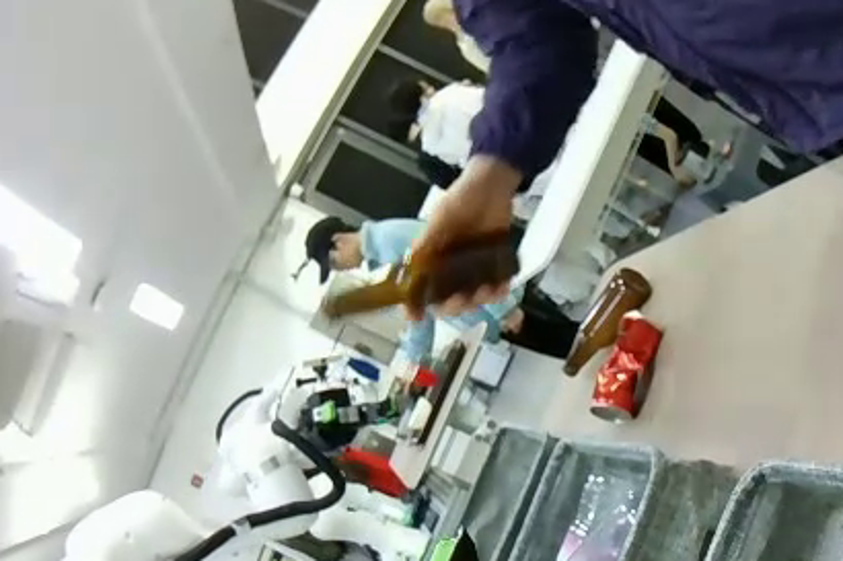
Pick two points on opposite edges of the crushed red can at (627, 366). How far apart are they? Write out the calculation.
Real size ≈ 12.3 cm
Endpoints: (609, 419), (645, 318)
Size in the image = √((645 - 609)² + (419 - 318)²) = 107 px
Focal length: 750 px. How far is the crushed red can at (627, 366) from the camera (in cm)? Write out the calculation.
Depth = focal length · real size / size in the image = 750 · 12.3 / 107 = 86.2 cm
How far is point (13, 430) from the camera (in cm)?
281.7
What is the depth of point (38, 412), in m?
3.04
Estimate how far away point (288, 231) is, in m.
5.98
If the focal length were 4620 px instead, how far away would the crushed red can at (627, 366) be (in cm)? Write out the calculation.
Depth = focal length · real size / size in the image = 4620 · 12.3 / 107 = 531.1 cm
